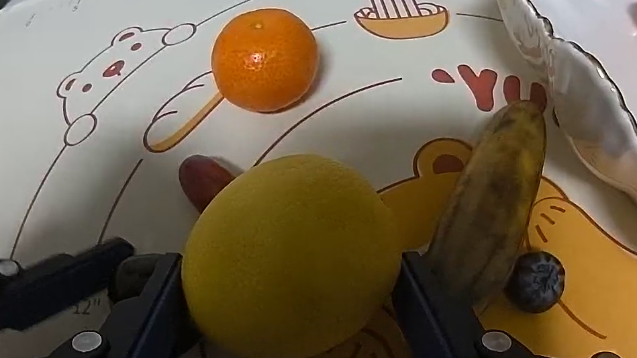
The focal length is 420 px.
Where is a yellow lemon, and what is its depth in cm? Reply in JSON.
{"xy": [292, 254], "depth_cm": 9.1}
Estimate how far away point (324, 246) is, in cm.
9.2
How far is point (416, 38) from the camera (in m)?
0.199
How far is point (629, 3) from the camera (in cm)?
18.6
